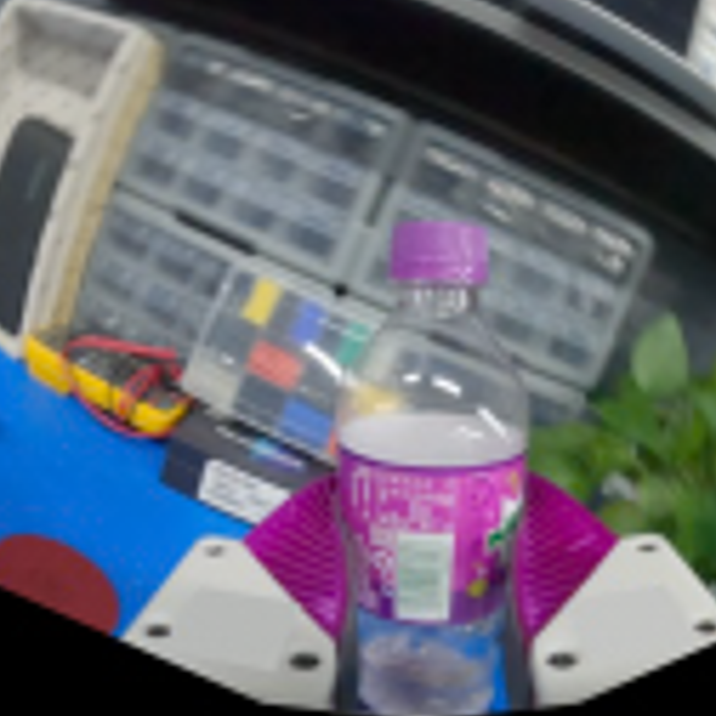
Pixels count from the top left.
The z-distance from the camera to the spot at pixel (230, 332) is 0.441 meters.
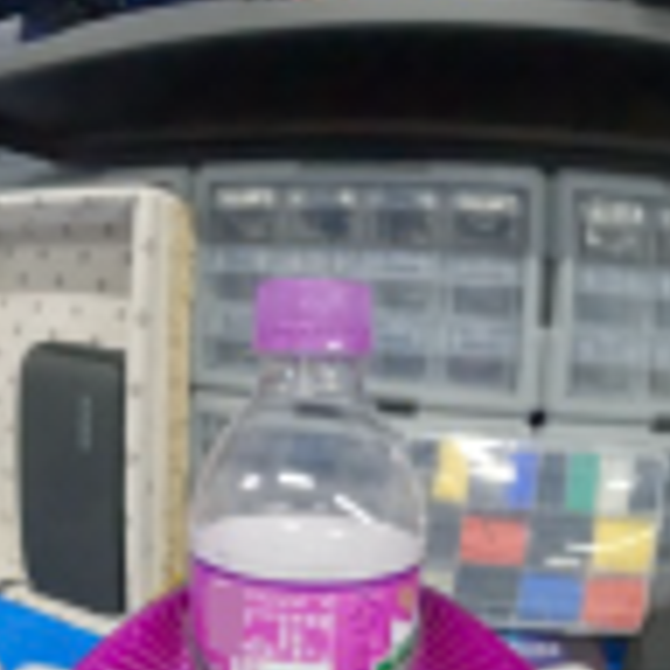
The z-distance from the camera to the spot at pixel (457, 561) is 0.392 meters.
